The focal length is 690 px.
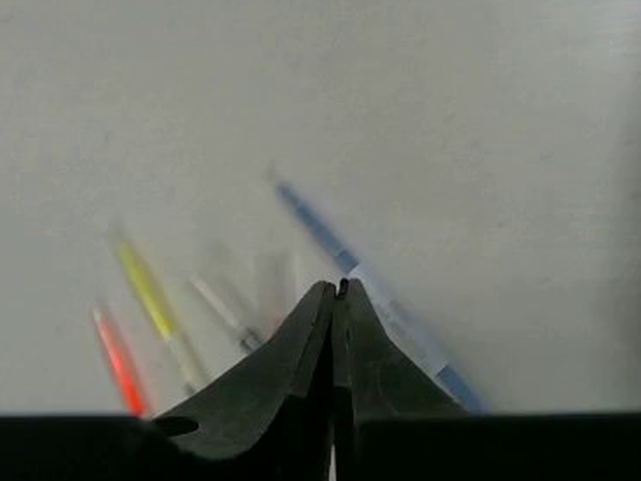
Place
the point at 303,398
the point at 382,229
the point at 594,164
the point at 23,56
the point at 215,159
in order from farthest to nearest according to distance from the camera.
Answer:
1. the point at 23,56
2. the point at 215,159
3. the point at 382,229
4. the point at 594,164
5. the point at 303,398

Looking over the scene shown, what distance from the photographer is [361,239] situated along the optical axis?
0.259 m

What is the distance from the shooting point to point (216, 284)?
0.288 metres

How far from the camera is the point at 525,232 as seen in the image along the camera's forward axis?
23.3cm

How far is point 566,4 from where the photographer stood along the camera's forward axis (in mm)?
219

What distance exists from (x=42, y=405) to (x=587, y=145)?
0.271m

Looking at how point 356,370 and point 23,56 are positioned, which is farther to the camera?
point 23,56

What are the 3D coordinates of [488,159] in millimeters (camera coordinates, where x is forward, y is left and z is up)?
(236, -59, 28)

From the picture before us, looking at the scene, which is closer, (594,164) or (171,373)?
(594,164)

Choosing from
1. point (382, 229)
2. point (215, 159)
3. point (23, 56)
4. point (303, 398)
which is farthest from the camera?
point (23, 56)

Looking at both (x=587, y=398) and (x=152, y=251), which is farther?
(x=152, y=251)

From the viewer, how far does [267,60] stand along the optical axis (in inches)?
10.55

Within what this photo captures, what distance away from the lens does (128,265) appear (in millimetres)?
305

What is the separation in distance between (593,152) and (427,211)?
60 mm

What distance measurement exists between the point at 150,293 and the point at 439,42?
16.0 cm

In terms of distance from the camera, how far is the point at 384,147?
0.826 ft

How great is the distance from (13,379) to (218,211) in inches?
5.69

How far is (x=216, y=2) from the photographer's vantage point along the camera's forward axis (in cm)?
27.5

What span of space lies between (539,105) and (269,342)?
0.515 ft

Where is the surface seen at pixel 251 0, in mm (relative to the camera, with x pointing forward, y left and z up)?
(268, 27, 94)

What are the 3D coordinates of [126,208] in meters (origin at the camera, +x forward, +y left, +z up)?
(0.304, 0.084, 0.014)

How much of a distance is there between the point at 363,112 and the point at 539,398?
12.0cm

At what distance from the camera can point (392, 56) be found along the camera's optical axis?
24.6cm
